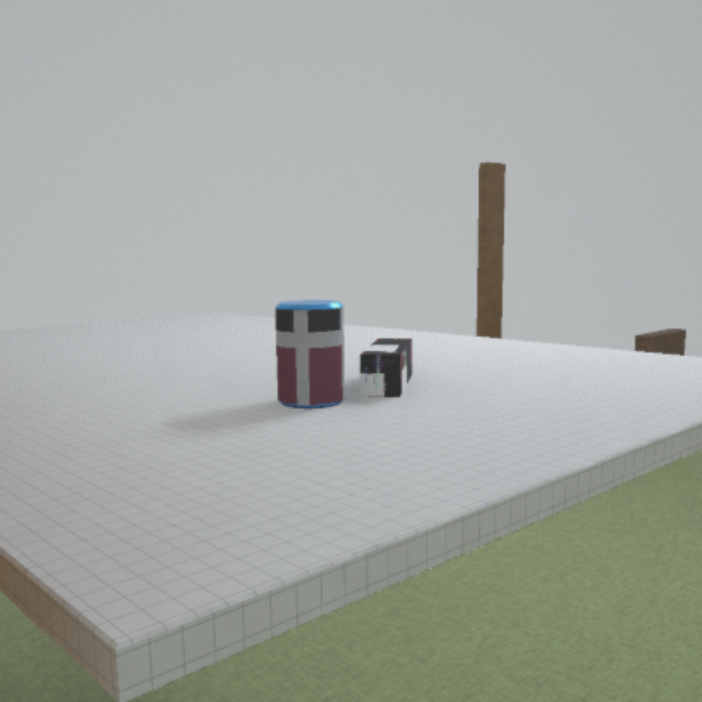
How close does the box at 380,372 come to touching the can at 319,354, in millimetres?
23

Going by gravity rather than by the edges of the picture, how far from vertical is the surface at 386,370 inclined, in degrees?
0

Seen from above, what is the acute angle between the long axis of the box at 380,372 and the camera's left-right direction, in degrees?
80

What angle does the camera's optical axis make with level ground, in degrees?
8

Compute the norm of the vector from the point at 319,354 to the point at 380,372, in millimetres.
93

